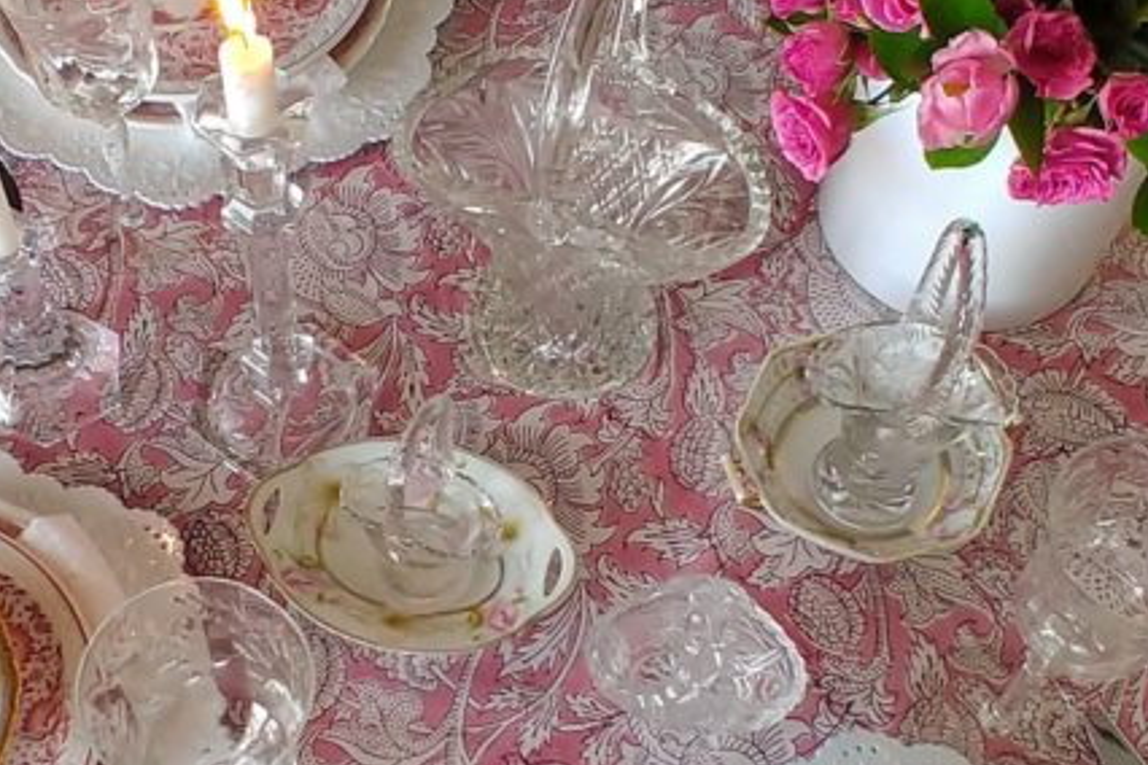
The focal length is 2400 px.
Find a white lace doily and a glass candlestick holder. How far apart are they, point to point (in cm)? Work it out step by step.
White lace doily: at (179, 146), depth: about 140.0 cm
Glass candlestick holder: at (270, 340), depth: about 130.4 cm
Gap across the image: about 13.4 cm
Depth gap = 140.0 - 130.4 = 9.6 cm
Straight-line distance = sqrt(gap across the image^2 + depth gap^2) = sqrt(13.4^2 + 9.6^2) = 16.5 cm
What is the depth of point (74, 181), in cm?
140.3
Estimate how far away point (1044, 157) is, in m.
1.14
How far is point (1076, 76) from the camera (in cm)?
111.4
